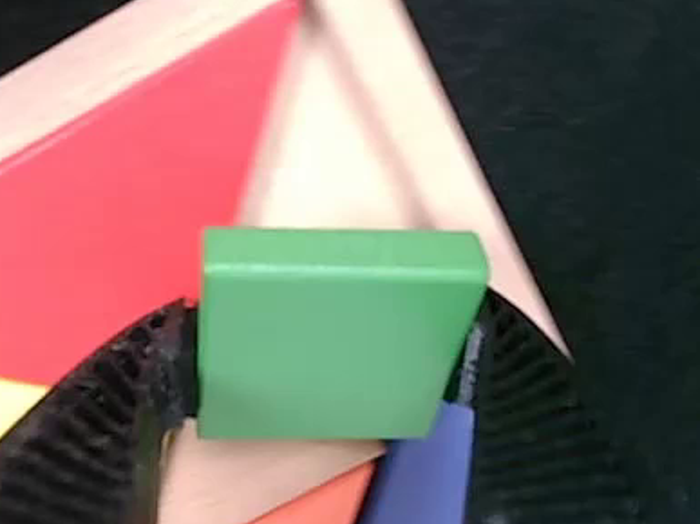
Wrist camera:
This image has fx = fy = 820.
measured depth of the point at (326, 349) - 12.2 centimeters
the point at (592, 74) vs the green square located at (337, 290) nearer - the green square located at (337, 290)
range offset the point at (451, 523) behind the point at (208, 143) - 3.0 centimeters
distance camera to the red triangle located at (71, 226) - 12.8 centimeters
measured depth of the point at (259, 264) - 11.1 centimeters
